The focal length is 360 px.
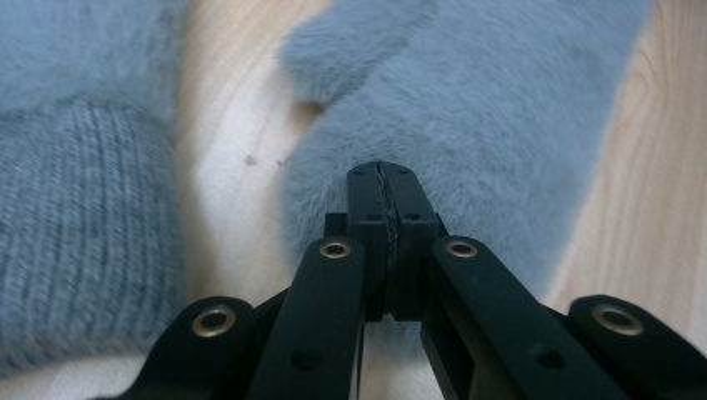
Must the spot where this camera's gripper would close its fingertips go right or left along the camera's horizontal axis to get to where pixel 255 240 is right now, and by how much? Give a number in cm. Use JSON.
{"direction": "left", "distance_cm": 4.1}

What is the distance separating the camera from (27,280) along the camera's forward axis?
0.07 meters

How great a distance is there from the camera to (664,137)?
0.473 ft

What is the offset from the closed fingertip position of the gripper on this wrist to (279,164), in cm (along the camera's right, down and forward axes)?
(-3.5, -1.4, 1.2)

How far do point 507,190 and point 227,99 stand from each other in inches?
3.97

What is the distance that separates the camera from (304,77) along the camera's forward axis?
0.385 feet

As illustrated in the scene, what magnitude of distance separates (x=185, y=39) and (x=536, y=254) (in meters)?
0.15

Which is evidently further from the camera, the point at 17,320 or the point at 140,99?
the point at 140,99

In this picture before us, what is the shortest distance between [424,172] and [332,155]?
2.8cm

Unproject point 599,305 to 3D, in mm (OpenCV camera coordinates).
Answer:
(41, 18, 61)

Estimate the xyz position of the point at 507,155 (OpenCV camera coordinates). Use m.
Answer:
(0.048, -0.014, 0.113)

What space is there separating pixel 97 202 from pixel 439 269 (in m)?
0.08

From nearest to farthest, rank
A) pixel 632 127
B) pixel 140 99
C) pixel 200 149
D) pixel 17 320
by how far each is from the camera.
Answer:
pixel 17 320 < pixel 140 99 < pixel 200 149 < pixel 632 127

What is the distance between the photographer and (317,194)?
4.12 inches

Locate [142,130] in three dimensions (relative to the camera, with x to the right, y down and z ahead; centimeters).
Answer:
(-5.8, -1.9, 9.8)

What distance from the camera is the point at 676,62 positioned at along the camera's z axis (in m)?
0.16

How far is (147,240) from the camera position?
0.08 meters

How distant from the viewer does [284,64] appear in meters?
0.13

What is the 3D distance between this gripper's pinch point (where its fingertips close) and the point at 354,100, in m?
0.03

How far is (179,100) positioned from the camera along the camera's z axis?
0.425 feet

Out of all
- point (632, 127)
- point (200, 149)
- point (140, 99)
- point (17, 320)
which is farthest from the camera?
point (632, 127)

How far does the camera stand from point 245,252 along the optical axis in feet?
0.37

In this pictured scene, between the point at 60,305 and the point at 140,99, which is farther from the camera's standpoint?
the point at 140,99

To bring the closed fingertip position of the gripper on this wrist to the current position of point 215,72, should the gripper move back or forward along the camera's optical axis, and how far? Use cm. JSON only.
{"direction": "forward", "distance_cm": 2.4}

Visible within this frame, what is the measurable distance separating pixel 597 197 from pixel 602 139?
0.96 inches

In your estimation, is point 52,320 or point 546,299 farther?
point 546,299

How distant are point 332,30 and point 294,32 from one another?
1.3cm
